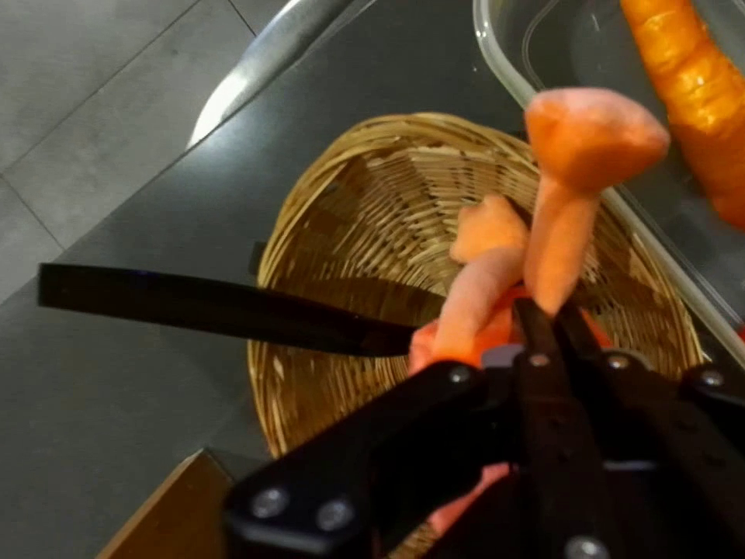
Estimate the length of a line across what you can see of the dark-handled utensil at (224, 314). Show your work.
Physical span ~ 1.9 cm
Edge pixels: (221, 334), (229, 283)
Span in pixels = sqrt((229 - 221)**2 + (334 - 283)**2) = 52 px
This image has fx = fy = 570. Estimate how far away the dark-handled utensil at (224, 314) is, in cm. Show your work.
Distance from the camera = focal length * physical span / span in pixels = 570 * 1.9 / 52 = 20.8 cm
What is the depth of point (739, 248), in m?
0.26
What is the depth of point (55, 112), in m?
1.03
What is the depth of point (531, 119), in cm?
14.0
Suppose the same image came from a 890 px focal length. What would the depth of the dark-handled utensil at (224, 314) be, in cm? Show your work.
Distance from the camera = focal length * physical span / span in pixels = 890 * 1.9 / 52 = 32.5 cm
